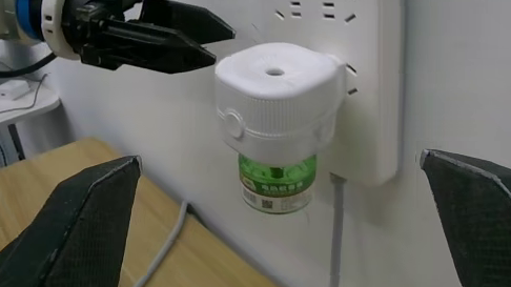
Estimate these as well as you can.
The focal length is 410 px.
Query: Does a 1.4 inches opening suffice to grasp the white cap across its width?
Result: no
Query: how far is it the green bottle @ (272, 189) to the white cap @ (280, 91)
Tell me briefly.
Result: The distance is about 2.4 inches.
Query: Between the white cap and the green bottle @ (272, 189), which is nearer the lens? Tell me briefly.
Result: It looks like the white cap is nearer.
